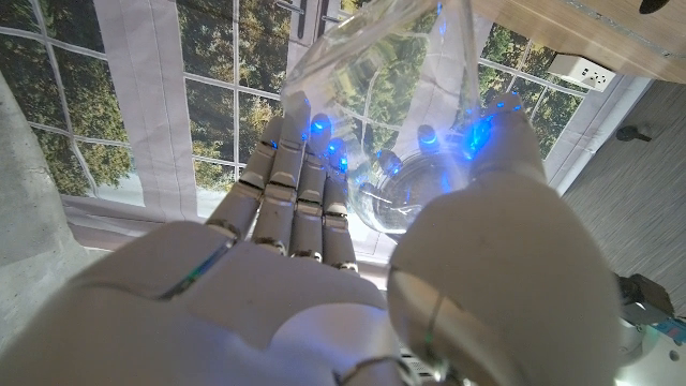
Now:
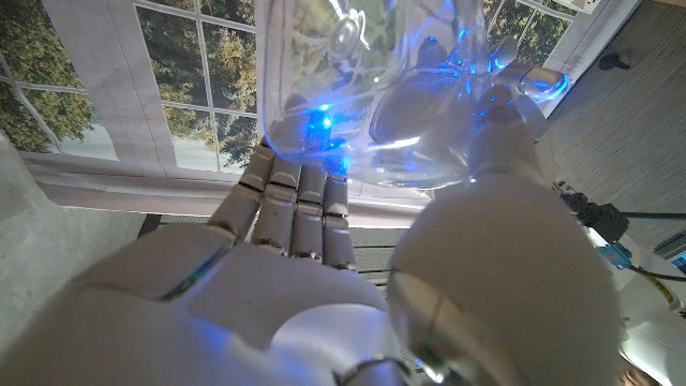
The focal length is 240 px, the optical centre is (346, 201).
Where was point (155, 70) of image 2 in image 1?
[192, 129]
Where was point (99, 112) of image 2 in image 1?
[136, 162]
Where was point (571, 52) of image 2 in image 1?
[588, 124]
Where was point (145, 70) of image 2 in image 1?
[183, 128]
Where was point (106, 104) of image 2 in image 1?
[144, 156]
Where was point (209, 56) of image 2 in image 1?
[241, 119]
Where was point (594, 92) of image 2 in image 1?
[616, 162]
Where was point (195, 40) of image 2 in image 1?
[231, 105]
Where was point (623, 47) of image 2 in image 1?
[641, 120]
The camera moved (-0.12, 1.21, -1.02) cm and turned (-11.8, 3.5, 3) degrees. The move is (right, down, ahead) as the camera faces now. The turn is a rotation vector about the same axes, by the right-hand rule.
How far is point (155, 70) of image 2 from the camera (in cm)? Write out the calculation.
Match in image 1: (192, 129)
Lens distortion: small, but non-square pixels can throw off triangulation
Estimated depth ≈ 56.9 cm
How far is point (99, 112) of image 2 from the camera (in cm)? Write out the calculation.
Match in image 1: (136, 162)
Lens distortion: small
With the camera's turn undone = (136, 162) rotated by (11.8, -3.5, -3) degrees = (93, 118)
Parallax in x = 93 - 99 = -6 px, too small to triangulate
Estimated depth ≈ 60.7 cm
